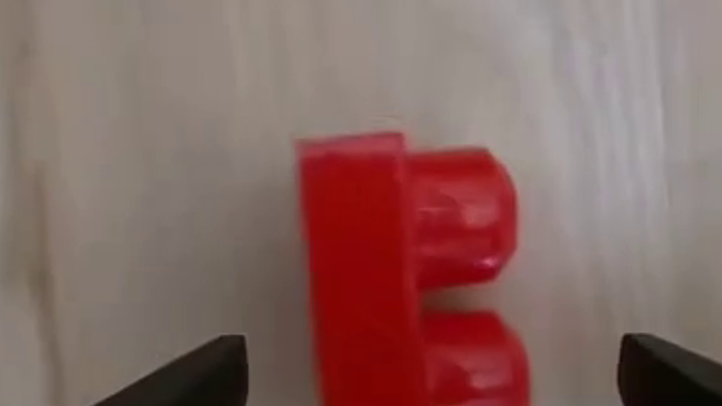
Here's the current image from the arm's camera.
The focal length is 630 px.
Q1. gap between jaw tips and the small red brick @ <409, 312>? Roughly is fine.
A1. 1 centimeter

